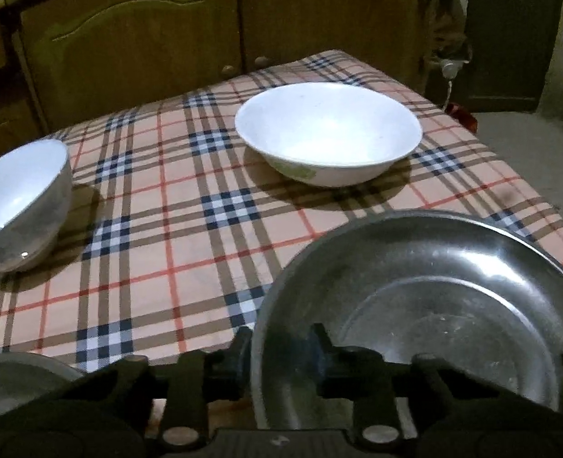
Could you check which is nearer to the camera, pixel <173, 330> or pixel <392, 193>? Pixel <173, 330>.
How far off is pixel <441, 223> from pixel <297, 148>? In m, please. 0.145 m.
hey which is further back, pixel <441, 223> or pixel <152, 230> Pixel <152, 230>.
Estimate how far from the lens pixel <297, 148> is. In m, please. 0.295 m.
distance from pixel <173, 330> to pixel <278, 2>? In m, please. 0.525 m.
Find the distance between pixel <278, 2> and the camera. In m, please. 0.471 m.
